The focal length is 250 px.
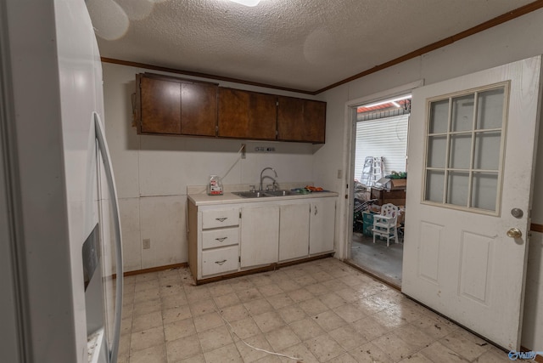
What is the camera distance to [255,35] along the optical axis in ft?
7.12

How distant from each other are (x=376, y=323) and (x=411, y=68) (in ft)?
7.96

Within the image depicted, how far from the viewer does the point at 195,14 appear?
1873 mm

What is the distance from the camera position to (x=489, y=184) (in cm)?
196

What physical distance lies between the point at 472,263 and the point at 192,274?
275cm

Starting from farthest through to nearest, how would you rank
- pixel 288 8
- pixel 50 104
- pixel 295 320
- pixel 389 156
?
1. pixel 389 156
2. pixel 295 320
3. pixel 288 8
4. pixel 50 104

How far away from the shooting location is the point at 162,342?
1.89m

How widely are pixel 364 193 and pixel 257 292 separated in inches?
143

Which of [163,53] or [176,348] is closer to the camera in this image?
[176,348]

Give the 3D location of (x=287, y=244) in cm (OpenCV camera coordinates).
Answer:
(20, 81, 323)

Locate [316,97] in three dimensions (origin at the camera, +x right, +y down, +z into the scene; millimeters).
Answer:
(709, -1312, 3926)

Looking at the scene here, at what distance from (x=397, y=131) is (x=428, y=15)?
5187mm

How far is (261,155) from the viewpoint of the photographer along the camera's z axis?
362 centimetres

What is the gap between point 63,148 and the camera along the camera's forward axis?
452 mm

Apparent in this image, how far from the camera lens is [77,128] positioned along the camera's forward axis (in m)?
0.54

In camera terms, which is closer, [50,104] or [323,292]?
[50,104]

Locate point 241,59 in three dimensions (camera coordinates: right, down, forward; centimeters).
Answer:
(-32, -130, 270)

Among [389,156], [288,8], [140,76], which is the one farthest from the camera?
[389,156]

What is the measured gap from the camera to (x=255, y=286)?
2.77 metres

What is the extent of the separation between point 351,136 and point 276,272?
203 centimetres

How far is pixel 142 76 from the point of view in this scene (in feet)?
8.54

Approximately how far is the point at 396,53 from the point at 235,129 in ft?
6.24

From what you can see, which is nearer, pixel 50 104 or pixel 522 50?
pixel 50 104
